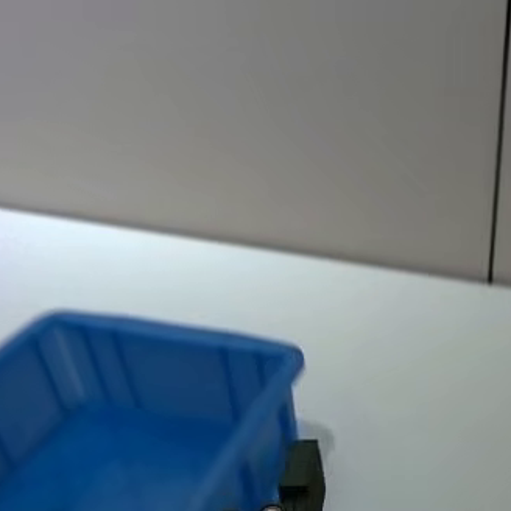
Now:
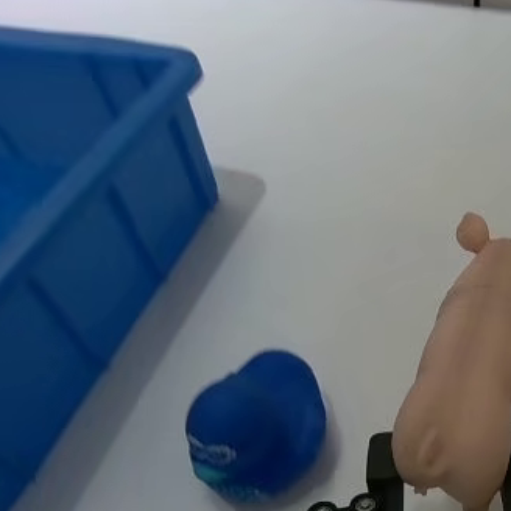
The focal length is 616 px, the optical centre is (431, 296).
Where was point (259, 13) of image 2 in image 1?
[321, 284]
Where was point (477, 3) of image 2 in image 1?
[490, 280]
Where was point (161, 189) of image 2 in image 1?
[268, 451]
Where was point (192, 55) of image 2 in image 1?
[298, 349]
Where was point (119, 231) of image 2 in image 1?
[242, 488]
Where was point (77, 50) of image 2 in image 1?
[213, 344]
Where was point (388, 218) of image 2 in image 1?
[432, 470]
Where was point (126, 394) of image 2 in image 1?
out of view
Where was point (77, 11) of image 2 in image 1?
[177, 278]
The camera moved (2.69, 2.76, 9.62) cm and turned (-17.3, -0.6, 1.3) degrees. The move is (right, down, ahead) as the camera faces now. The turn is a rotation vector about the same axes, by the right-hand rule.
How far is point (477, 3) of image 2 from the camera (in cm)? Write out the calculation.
Match in image 1: (490, 280)
Lens distortion: small
Without the rotation = (490, 280) rotated by (17.3, 0.6, -1.3) degrees = (497, 85)
Shift in y = 85 - 3 = 82 px
Pixels from centre = 85 - 296 = -211 px
Depth = (focal length × move down - pixels from centre × move ahead) / shift = (616 × 2.76 - (-211) × 9.62) / 82 = (1700.16 - (-2029.82)) / 82 = 3729.98 / 82 = 45.5 cm
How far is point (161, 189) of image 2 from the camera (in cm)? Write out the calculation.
Match in image 1: (268, 451)
Lens distortion: small
Without the rotation = (268, 451) rotated by (17.3, 0.6, -1.3) degrees = (281, 265)
Shift in x = 281 - 161 = 120 px
Pixels from centre = 281 - 431 = -150 px
Depth = (focal length × move right - pixels from centre × move ahead) / shift = (616 × 2.69 - (-150) × 9.62) / 120 = (1657.04 - (-1443)) / 120 = 3100.04 / 120 = 25.8 cm
